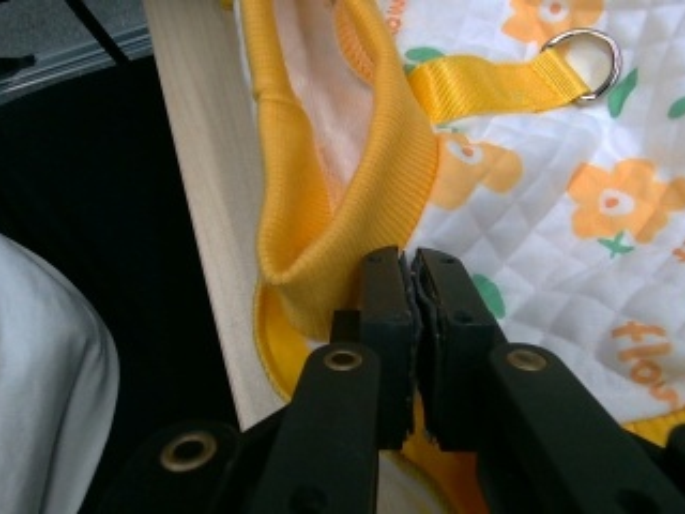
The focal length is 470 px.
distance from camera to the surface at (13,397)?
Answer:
18.4 centimetres
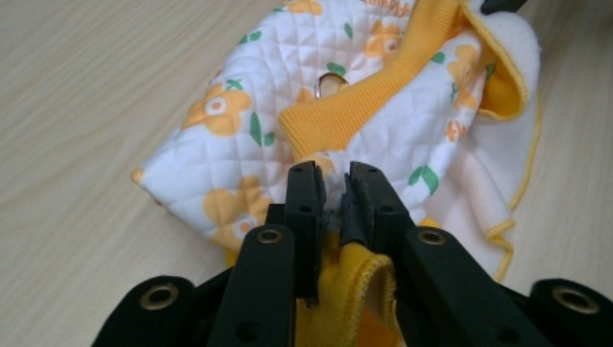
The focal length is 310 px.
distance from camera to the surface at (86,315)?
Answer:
13.1 centimetres
